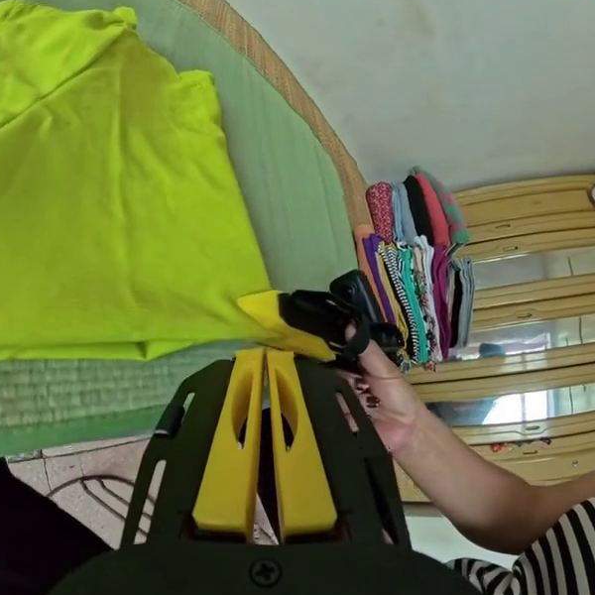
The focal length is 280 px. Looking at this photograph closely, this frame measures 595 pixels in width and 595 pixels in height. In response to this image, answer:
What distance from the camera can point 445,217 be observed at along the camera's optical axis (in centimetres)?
175.4

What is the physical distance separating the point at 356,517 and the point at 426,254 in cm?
120.6

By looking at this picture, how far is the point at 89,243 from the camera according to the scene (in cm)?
19.5

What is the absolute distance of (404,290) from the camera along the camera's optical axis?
108.9cm

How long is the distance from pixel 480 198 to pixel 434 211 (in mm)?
625

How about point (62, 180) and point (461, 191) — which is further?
point (461, 191)

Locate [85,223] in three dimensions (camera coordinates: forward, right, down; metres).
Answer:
(0.195, -0.174, -0.073)

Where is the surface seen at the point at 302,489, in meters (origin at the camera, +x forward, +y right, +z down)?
(0.061, 0.002, 0.049)

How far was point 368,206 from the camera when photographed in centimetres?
181.8

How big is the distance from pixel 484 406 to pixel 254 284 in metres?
2.41

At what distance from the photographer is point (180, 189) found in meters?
0.29

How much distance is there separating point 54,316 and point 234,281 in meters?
0.19

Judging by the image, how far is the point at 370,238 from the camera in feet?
3.92

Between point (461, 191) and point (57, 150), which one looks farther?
point (461, 191)

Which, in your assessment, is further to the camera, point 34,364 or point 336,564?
point 34,364

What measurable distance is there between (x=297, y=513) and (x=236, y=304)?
25.9cm

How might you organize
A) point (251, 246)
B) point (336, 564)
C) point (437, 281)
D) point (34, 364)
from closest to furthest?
point (336, 564) → point (34, 364) → point (251, 246) → point (437, 281)

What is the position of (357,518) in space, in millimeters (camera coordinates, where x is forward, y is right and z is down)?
(54, 17, 53)

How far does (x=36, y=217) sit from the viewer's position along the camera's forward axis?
15.3 centimetres

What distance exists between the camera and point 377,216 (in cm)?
179.3

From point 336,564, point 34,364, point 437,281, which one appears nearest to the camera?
point 336,564

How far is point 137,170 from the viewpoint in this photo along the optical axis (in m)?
0.25

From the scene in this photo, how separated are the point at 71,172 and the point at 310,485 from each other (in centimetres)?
28.8
